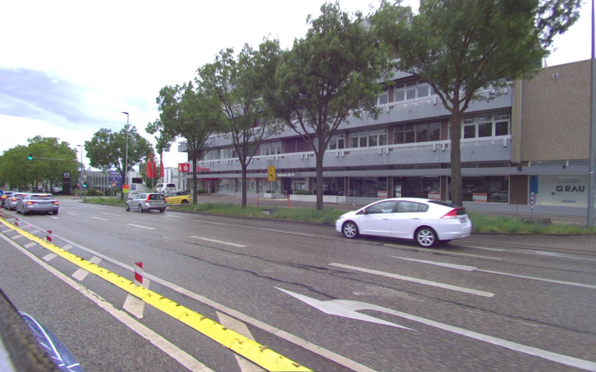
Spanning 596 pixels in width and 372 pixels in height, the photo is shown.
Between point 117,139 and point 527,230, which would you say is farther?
point 117,139

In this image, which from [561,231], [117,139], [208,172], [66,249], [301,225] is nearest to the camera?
[66,249]

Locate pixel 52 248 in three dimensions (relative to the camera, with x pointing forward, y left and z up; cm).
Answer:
(789, 613, -158)

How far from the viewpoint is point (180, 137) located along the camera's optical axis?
2966 centimetres

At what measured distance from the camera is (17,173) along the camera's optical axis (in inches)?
2853

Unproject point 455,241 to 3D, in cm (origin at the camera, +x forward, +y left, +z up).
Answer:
(844, -442, -151)

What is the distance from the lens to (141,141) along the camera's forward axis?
4191 centimetres

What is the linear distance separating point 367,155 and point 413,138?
736 centimetres

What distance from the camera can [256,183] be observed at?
43958 millimetres

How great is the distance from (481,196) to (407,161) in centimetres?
1860

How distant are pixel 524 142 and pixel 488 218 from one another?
19.7m

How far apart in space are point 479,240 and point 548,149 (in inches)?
780

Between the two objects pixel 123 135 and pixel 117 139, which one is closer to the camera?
pixel 117 139

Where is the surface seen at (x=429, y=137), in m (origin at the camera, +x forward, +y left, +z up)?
(33.20, -14.54, 4.94)

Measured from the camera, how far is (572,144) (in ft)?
69.3

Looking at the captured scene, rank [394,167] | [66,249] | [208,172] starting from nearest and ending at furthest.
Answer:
1. [66,249]
2. [394,167]
3. [208,172]

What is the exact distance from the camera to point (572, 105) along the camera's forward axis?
835 inches

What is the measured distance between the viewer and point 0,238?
1016 cm

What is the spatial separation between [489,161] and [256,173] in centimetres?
2880

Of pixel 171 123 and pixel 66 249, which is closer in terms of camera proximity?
pixel 66 249

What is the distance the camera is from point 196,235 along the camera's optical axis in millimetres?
11225

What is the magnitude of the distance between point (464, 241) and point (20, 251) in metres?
11.4

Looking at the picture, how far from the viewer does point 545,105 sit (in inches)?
873
